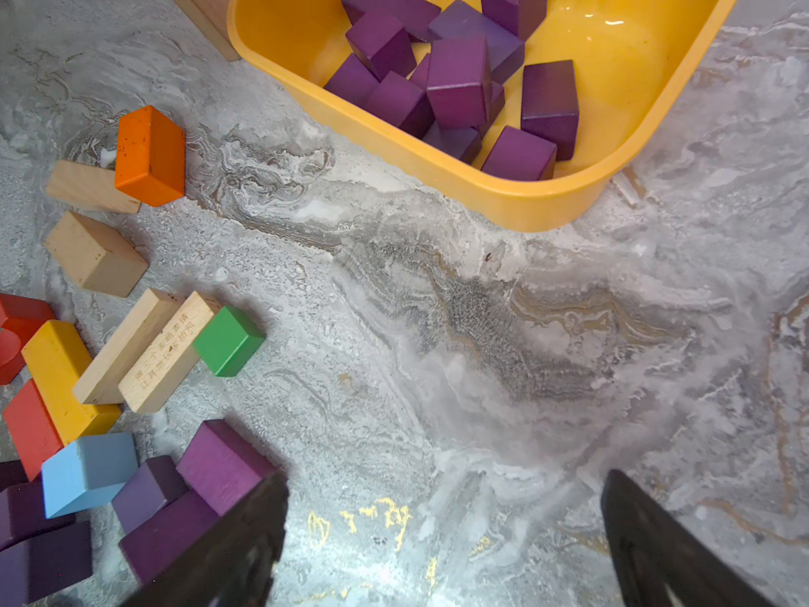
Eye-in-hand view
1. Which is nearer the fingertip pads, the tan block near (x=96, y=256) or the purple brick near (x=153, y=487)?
Closest is the purple brick.
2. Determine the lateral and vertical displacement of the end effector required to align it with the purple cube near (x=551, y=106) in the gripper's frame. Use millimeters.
58 millimetres right and 91 millimetres up should do it.
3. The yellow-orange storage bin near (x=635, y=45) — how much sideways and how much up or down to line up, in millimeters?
114 millimetres right and 122 millimetres up, then it's aligned.
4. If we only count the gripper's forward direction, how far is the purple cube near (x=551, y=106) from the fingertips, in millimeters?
143 millimetres or so.
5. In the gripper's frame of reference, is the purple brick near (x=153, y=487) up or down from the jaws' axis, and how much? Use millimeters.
The TCP, moving up or down in the tool frame to center on the purple brick near (x=153, y=487), needs to go 91 millimetres down.
